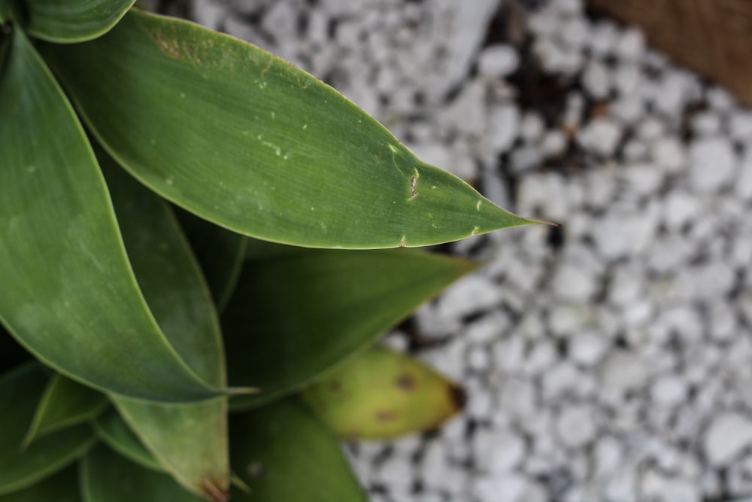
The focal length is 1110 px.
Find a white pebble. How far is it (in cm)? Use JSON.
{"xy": [711, 163], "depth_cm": 47.1}
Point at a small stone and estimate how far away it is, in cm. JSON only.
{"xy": [468, 297], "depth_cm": 46.1}
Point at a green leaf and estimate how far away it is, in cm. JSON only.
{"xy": [258, 142], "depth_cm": 28.2}
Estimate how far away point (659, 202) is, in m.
0.47
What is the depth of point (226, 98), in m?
0.29
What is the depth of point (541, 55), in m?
0.48
